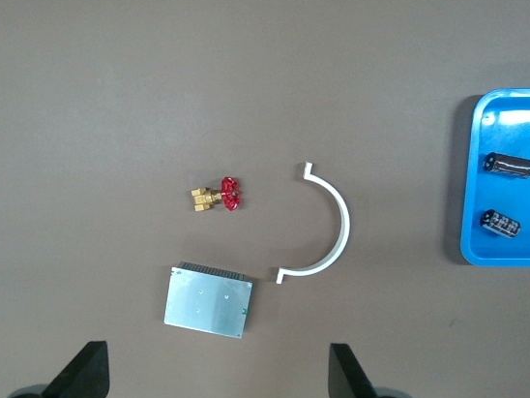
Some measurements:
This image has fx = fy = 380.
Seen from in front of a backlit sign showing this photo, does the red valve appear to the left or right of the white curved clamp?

left

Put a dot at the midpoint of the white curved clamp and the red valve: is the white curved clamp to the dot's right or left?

right

